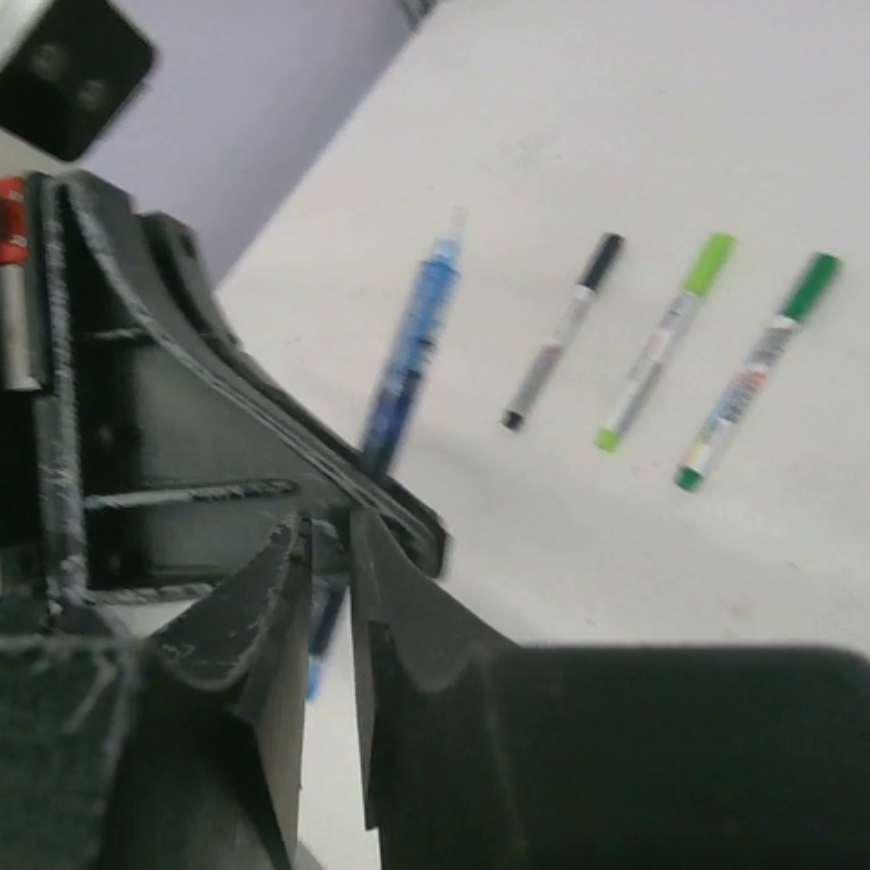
If I'm looking through this camera, how far away is the green-ended pen @ (724, 421)? Use centimeters.
=> 33.1 cm.
Compared with the jaws, is the green-ended pen @ (724, 421) on the left or the right?
=> Right.
